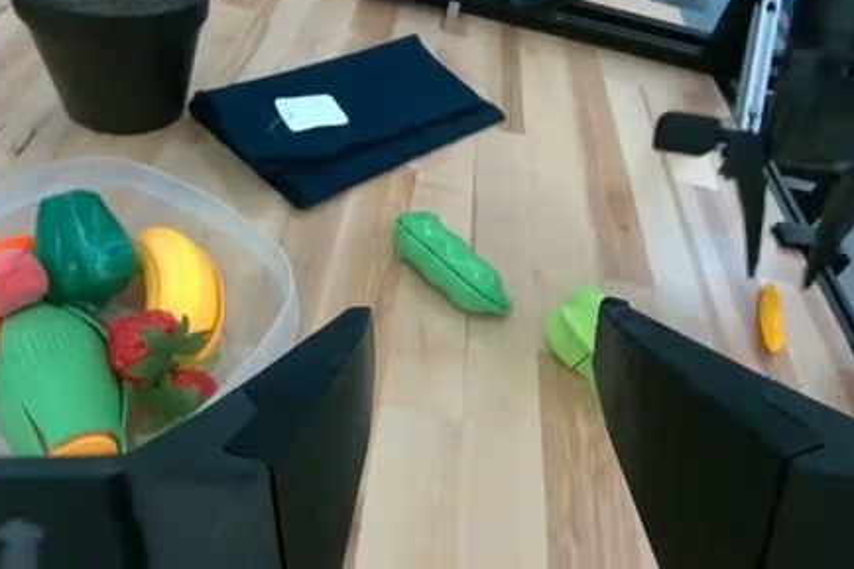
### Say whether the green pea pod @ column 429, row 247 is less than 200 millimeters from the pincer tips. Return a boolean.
False

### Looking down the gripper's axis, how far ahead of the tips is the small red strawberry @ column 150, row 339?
133 millimeters

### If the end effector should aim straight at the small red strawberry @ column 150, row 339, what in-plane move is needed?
122 millimeters left; 80 millimeters down

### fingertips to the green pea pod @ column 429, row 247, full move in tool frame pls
6 millimeters left; 93 millimeters down; 265 millimeters forward

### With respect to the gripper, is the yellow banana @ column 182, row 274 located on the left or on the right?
Left

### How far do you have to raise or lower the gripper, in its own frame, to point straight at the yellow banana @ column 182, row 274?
78 millimeters down

